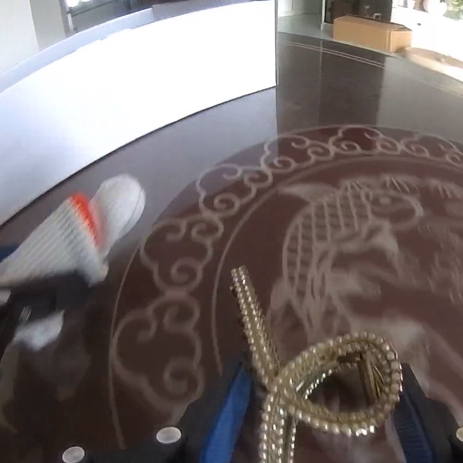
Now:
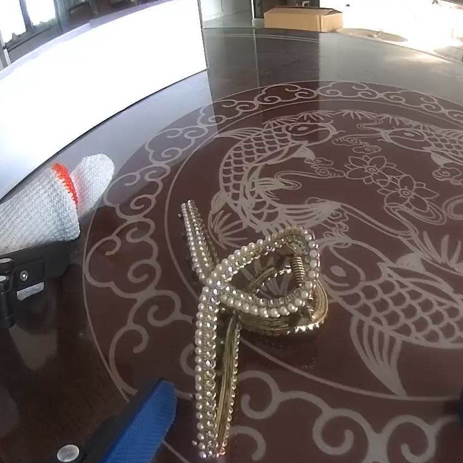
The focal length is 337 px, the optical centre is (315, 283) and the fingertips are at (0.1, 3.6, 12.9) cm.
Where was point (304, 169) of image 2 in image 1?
[385, 268]
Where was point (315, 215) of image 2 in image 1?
[393, 338]
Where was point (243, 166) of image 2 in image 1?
[312, 246]
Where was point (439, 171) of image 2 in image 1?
out of view
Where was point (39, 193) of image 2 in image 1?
[56, 235]
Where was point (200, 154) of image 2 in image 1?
[261, 213]
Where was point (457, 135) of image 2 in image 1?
out of view
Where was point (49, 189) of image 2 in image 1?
[67, 229]
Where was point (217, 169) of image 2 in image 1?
[281, 244]
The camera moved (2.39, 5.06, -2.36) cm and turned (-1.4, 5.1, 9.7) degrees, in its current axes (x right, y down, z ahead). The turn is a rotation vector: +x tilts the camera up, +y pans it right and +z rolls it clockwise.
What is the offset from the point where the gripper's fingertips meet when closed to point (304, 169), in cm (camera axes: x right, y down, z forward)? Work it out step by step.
Same point in image 1: (385, 268)
Lens distortion: small
With the camera's turn undone = (385, 268) rotated by (1.4, -5.1, -9.7) degrees = (350, 251)
Parallax in y = 251 - 169 = 82 px
Pixels from centre = 251 - 283 = -32 px
Depth = (focal length * move down - pixels from centre * move ahead) / parallax = (337 * 5.06 - (-32) * (-2.36)) / 82 = (1705.22 - 75.52) / 82 = 1629.7 / 82 = 19.9 cm
Right of the camera ≈ -0.7 cm
Down from the camera ≈ -7.0 cm
From the fingertips = (right, down, depth) - fingertips = (-0.7, -7.0, 19.9) - (0.1, 3.6, 12.9) = (-0.8, -10.6, 7.0) cm
Would closing now pinch that exact spot? no
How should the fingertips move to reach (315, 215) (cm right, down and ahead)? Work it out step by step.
Same point in image 1: (393, 338)
Lens distortion: small
With the camera's turn undone = (393, 338) rotated by (1.4, -5.1, -9.7) degrees = (369, 318)
Parallax in y = 318 - 215 = 103 px
Pixels from centre = 318 - 283 = 35 px
Depth = (focal length * move down - pixels from centre * move ahead) / parallax = (337 * 5.06 - 35 * (-2.36)) / 103 = (1705.22 - (-82.6)) / 103 = 1787.82 / 103 = 17.4 cm
Right of the camera = (x - centre x) * depth / focal length = (315 - 315) * 17.4 / 337 = 0.0 cm
Down from the camera = (y - centre y) * depth / focal length = (215 - 283) * 17.4 / 337 = -3.5 cm
From the fingertips = (right, down, depth) - fingertips = (0.0, -3.5, 17.4) - (0.1, 3.6, 12.9) = (-0.1, -7.1, 4.5) cm
Would closing now pinch that exact spot? no
